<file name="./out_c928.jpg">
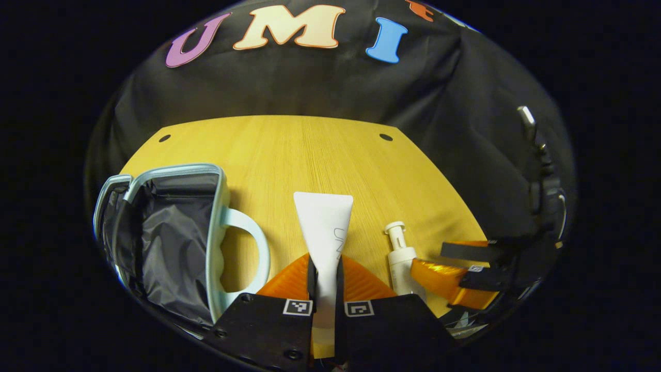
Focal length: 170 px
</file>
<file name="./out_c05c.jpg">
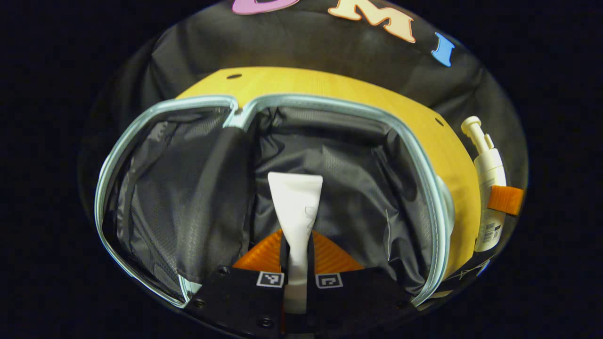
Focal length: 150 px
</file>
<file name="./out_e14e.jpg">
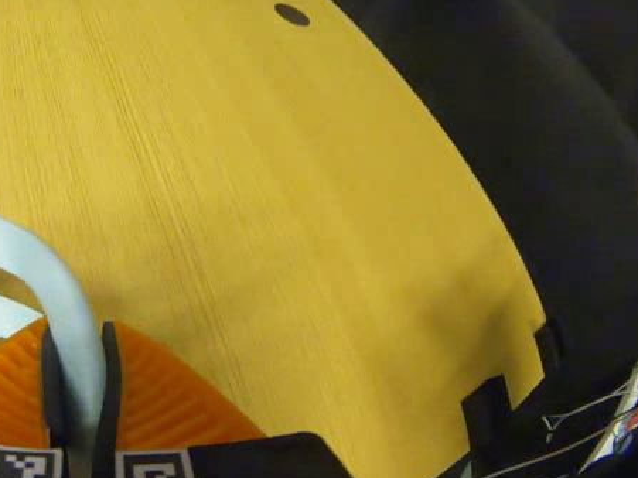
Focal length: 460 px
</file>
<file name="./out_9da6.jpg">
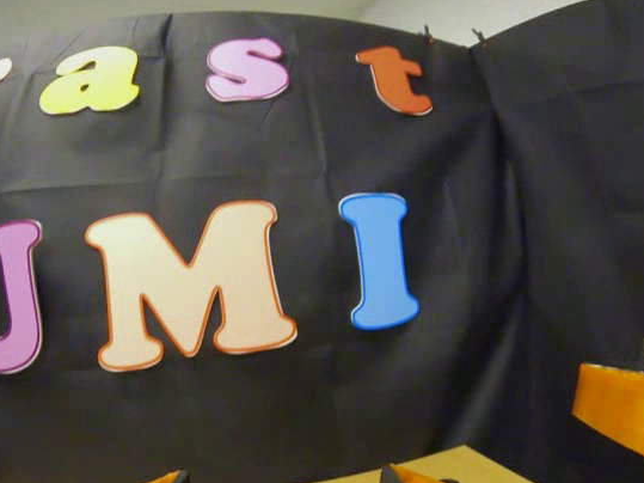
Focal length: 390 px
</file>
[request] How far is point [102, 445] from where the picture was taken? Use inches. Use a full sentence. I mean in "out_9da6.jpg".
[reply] By my estimate, point [102, 445] is 20.8 inches from the camera.
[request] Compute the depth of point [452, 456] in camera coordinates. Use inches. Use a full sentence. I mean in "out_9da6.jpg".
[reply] The depth at point [452, 456] is 26.5 inches.
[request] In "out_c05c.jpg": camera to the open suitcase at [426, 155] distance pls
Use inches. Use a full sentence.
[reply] The distance between the camera and the open suitcase at [426, 155] comes out to 5.7 inches.
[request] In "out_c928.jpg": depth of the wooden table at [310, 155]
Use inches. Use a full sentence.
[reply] The wooden table at [310, 155] sits 16.0 inches from the camera.
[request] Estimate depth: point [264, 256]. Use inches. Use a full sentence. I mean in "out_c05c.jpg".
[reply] From the lens, point [264, 256] is about 3.4 inches away.
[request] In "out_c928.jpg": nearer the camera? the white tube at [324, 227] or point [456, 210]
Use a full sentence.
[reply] From the camera's viewpoint, the closer of the white tube at [324, 227] and point [456, 210] is the white tube at [324, 227].
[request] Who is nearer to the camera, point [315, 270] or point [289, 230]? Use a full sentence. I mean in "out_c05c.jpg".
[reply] In the depth comparison of point [315, 270] and point [289, 230], the closer one is point [315, 270].
